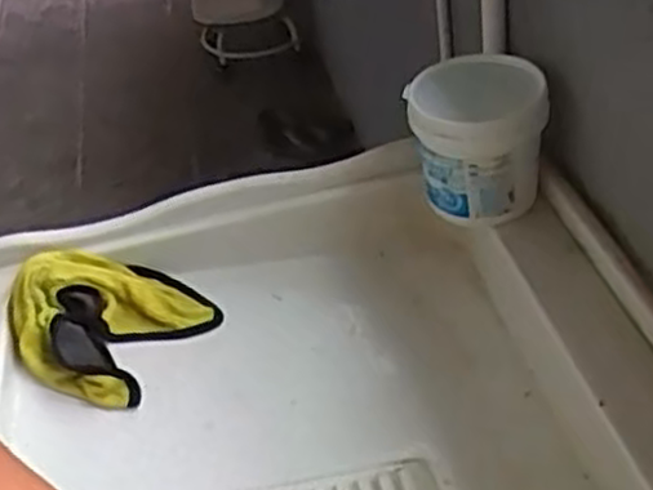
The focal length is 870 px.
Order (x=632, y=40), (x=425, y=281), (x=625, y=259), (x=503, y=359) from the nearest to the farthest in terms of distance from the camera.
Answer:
(x=632, y=40)
(x=625, y=259)
(x=503, y=359)
(x=425, y=281)

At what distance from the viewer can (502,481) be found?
70.6cm

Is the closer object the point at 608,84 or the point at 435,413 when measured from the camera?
the point at 608,84

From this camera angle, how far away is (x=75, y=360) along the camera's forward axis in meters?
0.81

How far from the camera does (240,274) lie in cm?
90.3

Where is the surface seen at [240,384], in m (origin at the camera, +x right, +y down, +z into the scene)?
(-0.074, 0.125, 0.802)

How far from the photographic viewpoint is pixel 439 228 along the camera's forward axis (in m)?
0.90

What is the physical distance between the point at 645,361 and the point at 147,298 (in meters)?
0.47

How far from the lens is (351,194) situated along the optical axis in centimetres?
91.9

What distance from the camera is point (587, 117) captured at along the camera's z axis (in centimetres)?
73.1

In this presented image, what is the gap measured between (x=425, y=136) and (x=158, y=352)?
0.31m

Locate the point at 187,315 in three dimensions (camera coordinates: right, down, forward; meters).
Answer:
(-0.128, 0.066, 0.855)

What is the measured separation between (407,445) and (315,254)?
9.62 inches

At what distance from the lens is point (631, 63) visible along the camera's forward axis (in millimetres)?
634

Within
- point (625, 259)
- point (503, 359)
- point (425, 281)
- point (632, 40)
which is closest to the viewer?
point (632, 40)

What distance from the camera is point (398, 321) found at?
2.841ft

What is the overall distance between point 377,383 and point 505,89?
294 mm

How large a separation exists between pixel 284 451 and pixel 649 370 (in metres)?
0.31

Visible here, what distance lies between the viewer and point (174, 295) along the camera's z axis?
870 mm

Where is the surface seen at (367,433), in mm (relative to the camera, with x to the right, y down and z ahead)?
(37, 164, 763)

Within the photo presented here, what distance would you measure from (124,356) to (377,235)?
0.893 ft

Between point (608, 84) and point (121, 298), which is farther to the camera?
point (121, 298)

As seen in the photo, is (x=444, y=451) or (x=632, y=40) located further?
(x=444, y=451)
